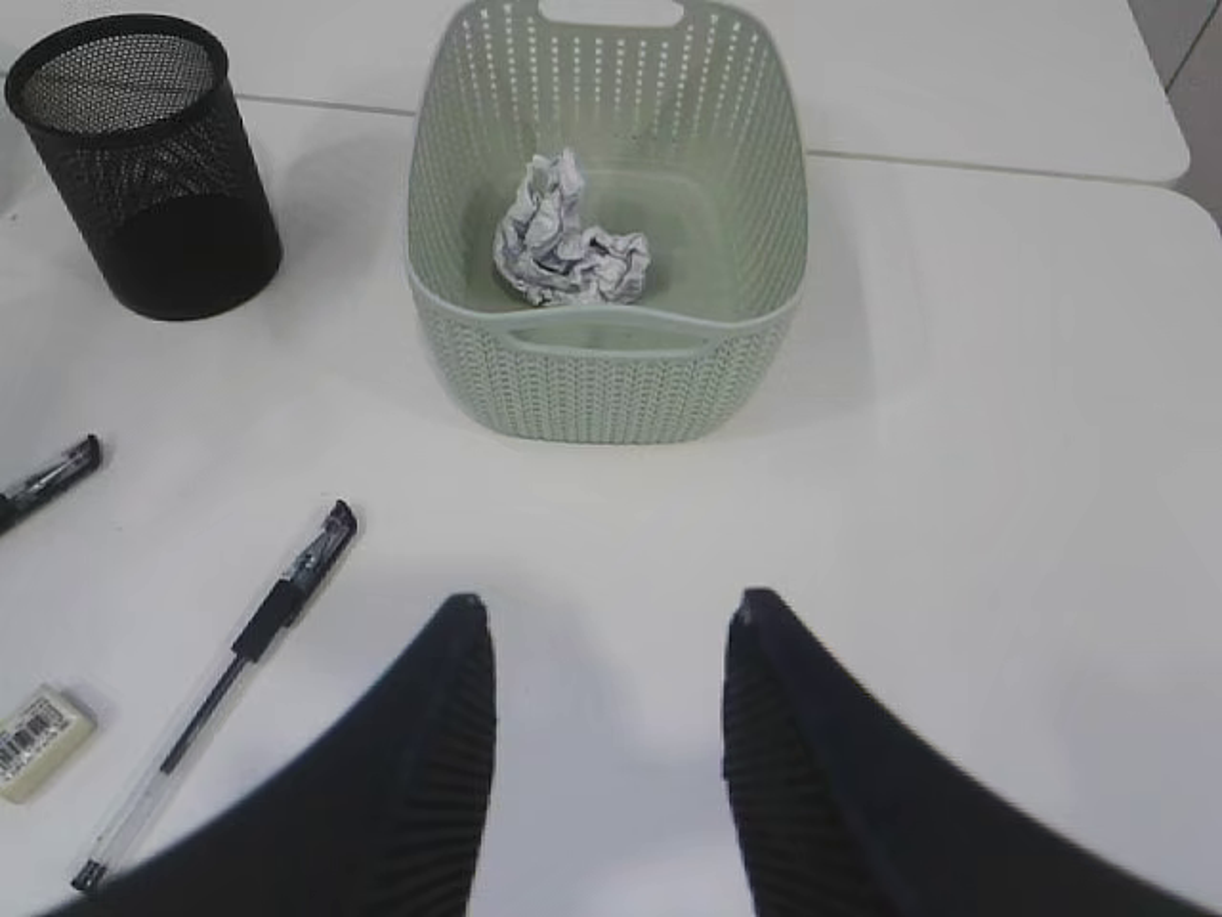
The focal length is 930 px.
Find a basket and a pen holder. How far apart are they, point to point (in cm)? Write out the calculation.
Basket: pixel (613, 373), depth ~ 33.8 cm
Pen holder: pixel (144, 165), depth ~ 36.4 cm
Offset in the image plane ~ 19.8 cm
Depth offset = 36.4 - 33.8 = 2.6 cm
Total distance = sqrt(offset in the image plane**2 + depth offset**2) = sqrt(19.8**2 + 2.6**2) = 20.0 cm
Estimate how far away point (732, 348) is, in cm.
32.9
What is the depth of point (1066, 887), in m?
0.06
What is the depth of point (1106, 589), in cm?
36.8
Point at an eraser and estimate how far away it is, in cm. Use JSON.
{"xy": [41, 736], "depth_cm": 30.9}
